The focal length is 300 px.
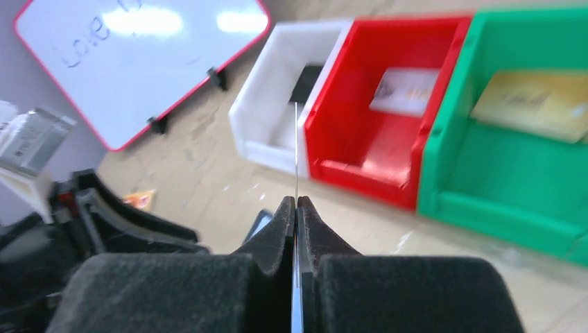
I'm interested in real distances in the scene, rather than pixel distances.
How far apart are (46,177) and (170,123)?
0.386m

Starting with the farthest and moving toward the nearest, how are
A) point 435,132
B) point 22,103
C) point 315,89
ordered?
point 22,103
point 315,89
point 435,132

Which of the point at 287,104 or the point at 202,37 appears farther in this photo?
the point at 202,37

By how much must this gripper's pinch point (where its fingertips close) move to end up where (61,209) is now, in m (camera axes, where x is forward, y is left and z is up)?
(0.052, 0.160, -0.011)

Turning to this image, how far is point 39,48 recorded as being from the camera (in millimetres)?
558

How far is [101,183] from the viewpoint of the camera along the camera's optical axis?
0.257m

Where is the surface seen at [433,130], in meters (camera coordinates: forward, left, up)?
(0.239, -0.107, 0.033)

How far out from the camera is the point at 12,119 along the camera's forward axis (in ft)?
0.620

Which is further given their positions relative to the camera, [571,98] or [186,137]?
[186,137]

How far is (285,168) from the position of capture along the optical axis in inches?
13.97

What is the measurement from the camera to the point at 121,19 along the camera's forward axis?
51.9 cm

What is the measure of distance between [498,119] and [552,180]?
0.227ft

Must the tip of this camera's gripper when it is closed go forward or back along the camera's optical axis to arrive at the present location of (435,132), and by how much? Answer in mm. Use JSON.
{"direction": "forward", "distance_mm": 89}

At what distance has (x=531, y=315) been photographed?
0.227 m

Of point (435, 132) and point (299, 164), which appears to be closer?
point (435, 132)

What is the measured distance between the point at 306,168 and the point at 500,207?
182mm

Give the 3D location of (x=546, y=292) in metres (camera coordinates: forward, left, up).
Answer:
(0.228, -0.189, -0.092)

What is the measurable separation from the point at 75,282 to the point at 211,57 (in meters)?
0.544

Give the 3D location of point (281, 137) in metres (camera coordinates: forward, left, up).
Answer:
(0.423, 0.026, 0.047)

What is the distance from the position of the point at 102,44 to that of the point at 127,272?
654 millimetres

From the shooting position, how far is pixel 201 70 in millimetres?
528

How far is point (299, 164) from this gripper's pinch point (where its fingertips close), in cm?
18.6

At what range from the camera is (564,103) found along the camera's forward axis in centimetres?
26.0

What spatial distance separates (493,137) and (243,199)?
0.985 ft

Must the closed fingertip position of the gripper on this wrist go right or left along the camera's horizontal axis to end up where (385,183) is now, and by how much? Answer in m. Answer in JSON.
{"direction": "right", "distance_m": 0.081}

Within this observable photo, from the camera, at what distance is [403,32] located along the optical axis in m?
0.304

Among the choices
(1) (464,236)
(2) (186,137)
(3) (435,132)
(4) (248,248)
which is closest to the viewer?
(4) (248,248)
